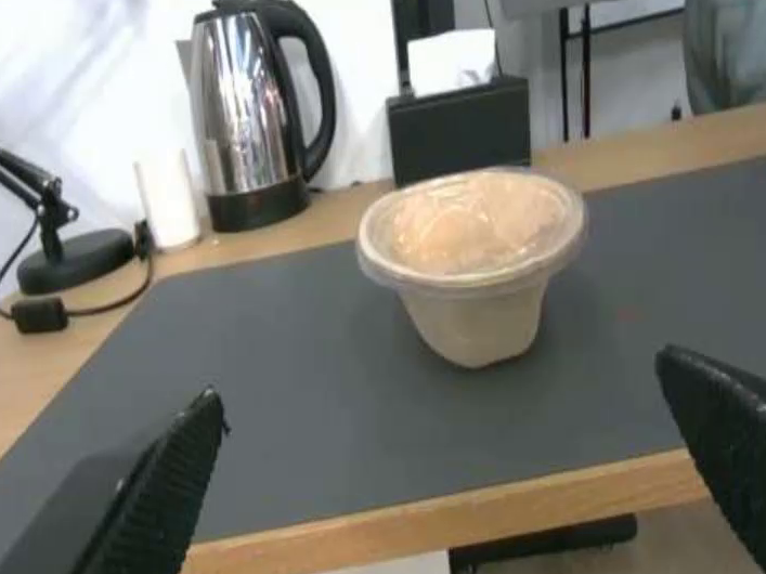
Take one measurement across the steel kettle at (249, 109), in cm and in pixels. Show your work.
Physical span ~ 19.5 cm
Opposite edges: (193, 117), (334, 97)
Span in pixels = sqrt((334 - 193)**2 + (117 - 97)**2) = 142 px
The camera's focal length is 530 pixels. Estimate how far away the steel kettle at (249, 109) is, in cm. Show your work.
Depth = focal length * physical span / span in pixels = 530 * 19.5 / 142 = 72.8 cm
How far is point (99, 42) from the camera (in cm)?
79.9
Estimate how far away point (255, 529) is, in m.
0.245
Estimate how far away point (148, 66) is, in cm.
81.1
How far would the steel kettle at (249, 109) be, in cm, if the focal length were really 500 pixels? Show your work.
Depth = focal length * physical span / span in pixels = 500 * 19.5 / 142 = 68.7 cm
